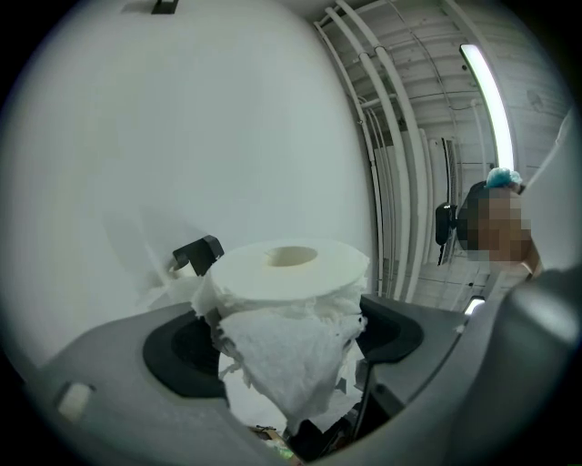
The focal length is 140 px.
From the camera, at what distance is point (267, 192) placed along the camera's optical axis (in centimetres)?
45.0

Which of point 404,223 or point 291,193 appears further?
point 404,223

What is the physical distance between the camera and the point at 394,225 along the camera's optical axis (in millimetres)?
1323

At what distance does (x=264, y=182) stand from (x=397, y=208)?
146.1 centimetres

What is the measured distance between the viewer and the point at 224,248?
1.179 feet

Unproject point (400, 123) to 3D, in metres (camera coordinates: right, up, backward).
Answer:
(1.087, 1.088, -0.933)

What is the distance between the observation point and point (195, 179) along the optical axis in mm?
298

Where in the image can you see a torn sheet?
(294, 359)

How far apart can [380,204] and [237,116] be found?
1433 millimetres

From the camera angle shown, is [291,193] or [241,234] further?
[291,193]

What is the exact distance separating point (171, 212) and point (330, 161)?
0.778m

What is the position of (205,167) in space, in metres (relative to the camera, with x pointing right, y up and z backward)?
(-0.227, 0.174, -0.311)

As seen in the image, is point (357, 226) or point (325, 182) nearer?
point (325, 182)

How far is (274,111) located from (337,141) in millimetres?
538

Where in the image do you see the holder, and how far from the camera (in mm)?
[198,253], 282 mm

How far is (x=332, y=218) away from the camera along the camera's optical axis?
74.7 cm

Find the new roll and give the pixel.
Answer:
[289, 270]

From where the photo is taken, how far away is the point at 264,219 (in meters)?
0.445

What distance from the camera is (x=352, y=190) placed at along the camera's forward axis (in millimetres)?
953

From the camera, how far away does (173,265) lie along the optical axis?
0.270m
